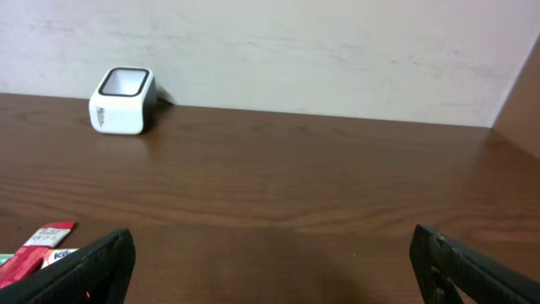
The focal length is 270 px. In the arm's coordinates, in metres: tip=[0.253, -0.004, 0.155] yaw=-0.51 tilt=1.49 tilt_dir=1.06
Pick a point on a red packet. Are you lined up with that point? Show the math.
Red packet: pixel (23, 264)
Spot straight below the gripper: below the image
Error right in the image ≈ -0.215 m
Error up in the image ≈ 0.097 m
Image right, in the arm's axes = (cos(yaw), sin(yaw)) = (cos(-0.51), sin(-0.51)) = (0.873, -0.488)
Image up, in the arm's axes = (-sin(yaw), cos(yaw)) = (0.488, 0.873)
Move = error right × image right + error up × image up = -0.215 × (0.873, -0.488) + 0.097 × (0.488, 0.873) = (-0.140, 0.190) m
New position = tip + move = (0.253, -0.004) + (-0.140, 0.190) = (0.113, 0.186) m
Distance to move = √((-0.140)² + 0.190²) = 0.236 m
Lined up (within 0.02 m)? 0.236 ≥ 0.02, so no
